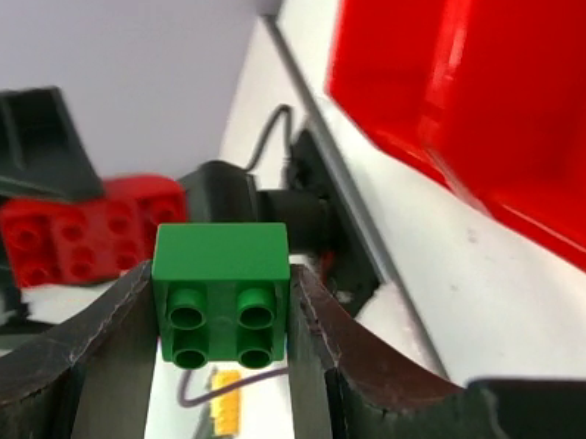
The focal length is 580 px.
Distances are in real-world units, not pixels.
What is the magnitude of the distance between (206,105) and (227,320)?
0.693 metres

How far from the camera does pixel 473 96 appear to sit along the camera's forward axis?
0.923 feet

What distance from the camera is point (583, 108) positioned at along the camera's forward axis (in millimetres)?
300

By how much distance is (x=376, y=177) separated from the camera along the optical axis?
49.7 centimetres

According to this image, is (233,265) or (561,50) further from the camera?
(561,50)

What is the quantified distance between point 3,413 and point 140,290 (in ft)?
0.216

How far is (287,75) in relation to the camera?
63.4 cm

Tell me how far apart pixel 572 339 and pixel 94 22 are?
585 mm

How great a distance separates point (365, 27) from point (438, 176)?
108 millimetres

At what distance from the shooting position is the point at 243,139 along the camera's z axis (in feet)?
2.568

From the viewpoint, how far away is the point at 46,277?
0.204m

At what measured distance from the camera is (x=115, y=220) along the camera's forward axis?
0.201m

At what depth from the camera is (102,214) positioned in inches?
7.81

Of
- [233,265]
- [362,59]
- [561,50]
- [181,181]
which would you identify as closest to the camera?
[233,265]

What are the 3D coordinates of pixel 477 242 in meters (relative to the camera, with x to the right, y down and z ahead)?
(0.118, 0.014, 0.384)

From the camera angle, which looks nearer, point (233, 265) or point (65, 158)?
point (233, 265)

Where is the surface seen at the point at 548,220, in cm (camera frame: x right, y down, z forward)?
(11.8, 0.0, 27.8)
